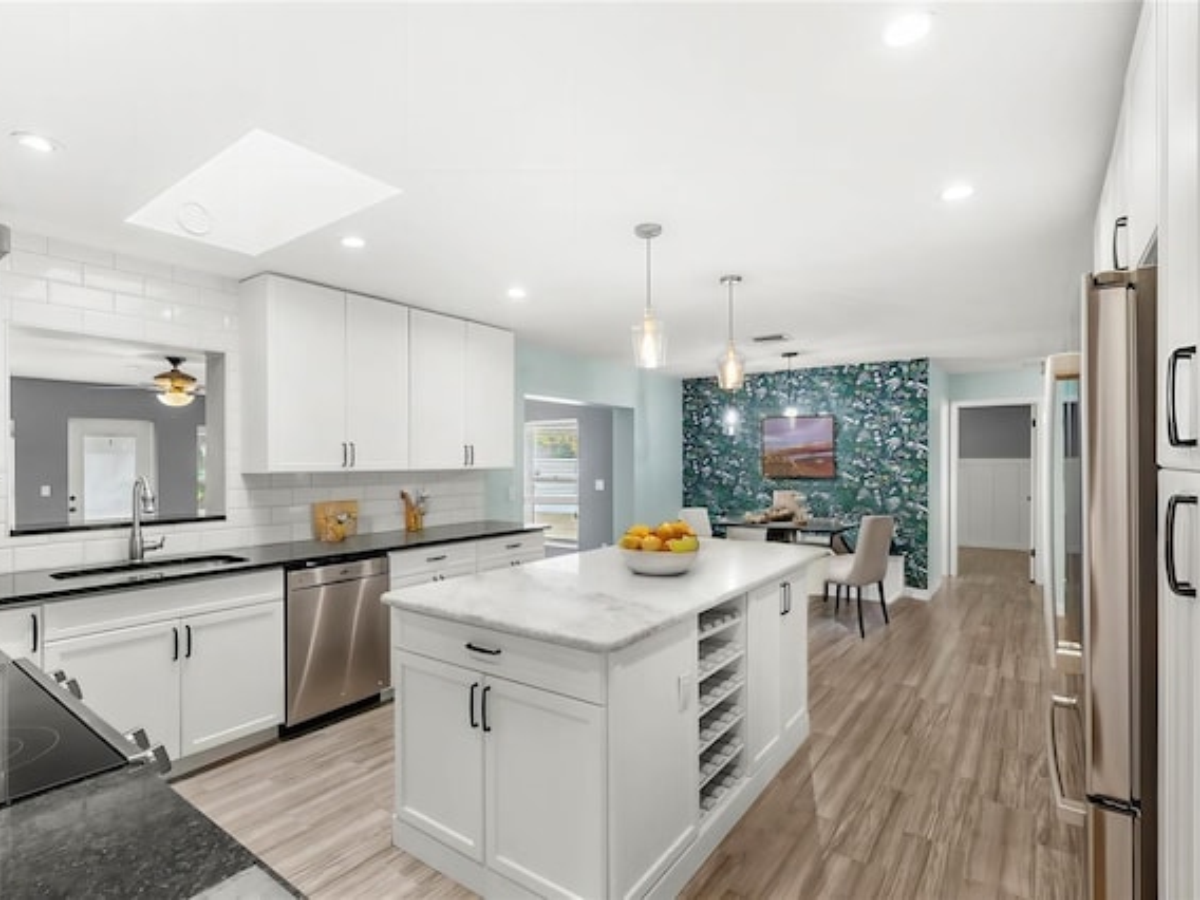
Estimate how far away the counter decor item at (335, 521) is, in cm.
394.5
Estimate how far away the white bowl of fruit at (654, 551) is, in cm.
254.5
